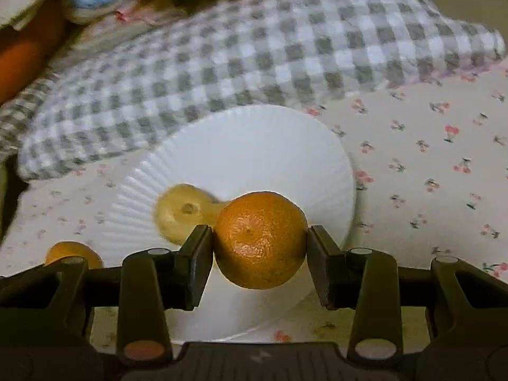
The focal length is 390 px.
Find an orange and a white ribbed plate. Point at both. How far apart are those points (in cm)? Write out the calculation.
Orange: at (260, 229), depth ≈ 12.5 cm
White ribbed plate: at (240, 151), depth ≈ 34.0 cm
Gap in the image plane ≈ 2.8 cm
Depth gap = 34.0 − 12.5 = 21.5 cm
Distance = √(gap in the image plane² + depth gap²) = √(2.8² + 21.5²) = 21.7 cm
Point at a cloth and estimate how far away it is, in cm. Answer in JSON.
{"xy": [348, 25], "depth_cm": 36.3}
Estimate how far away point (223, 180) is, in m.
0.34
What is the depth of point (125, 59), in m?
0.47
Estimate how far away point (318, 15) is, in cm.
38.0
